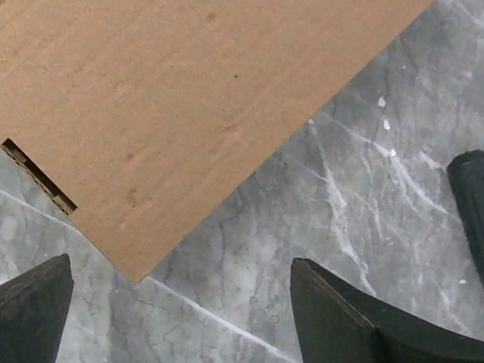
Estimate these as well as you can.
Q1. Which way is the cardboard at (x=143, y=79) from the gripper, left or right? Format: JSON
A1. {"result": "left"}

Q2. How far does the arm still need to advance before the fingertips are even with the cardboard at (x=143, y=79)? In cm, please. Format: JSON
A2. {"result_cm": 4.0}

